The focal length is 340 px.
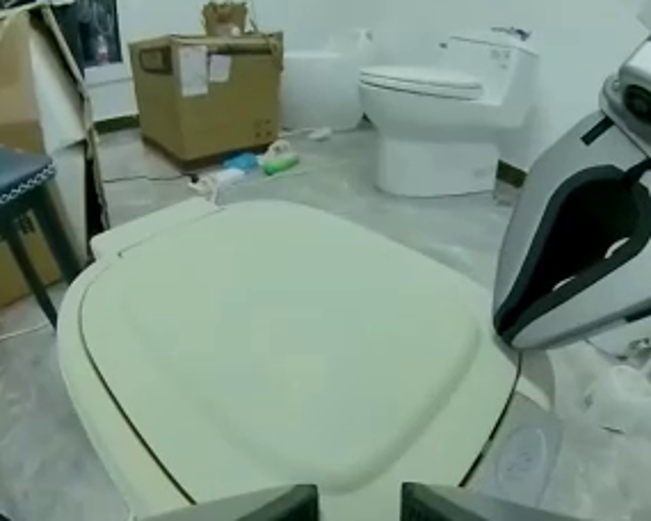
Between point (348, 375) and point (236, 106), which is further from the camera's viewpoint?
point (236, 106)

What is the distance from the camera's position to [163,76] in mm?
1346

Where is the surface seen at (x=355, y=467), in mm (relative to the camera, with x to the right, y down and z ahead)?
(9, 71, 106)

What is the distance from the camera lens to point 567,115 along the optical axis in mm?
1263

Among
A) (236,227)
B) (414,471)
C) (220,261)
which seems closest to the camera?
(414,471)

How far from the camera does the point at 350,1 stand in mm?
2376

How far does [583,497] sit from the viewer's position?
1.420 feet

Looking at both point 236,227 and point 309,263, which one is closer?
point 309,263

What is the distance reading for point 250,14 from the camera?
2.327m

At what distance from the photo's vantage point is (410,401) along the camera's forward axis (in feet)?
0.407

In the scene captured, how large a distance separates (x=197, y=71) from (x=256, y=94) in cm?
30.0

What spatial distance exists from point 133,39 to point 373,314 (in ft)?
9.221

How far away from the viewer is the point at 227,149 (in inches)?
61.92

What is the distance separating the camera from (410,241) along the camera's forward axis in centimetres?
112.4

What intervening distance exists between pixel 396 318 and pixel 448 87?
1232mm

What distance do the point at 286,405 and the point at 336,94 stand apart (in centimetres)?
220.8

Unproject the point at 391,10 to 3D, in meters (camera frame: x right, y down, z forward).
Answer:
(0.398, -1.672, 2.072)

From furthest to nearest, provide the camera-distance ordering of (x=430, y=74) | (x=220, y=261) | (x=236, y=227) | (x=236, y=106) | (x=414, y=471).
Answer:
1. (x=236, y=106)
2. (x=430, y=74)
3. (x=236, y=227)
4. (x=220, y=261)
5. (x=414, y=471)

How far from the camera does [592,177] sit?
0.135 metres

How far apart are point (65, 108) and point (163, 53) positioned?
77.4 cm

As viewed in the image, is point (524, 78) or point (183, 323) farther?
point (524, 78)

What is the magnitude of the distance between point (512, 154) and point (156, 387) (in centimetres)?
183.1

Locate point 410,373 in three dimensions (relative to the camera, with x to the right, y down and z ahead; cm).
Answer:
(3.5, 4.7, 13.6)
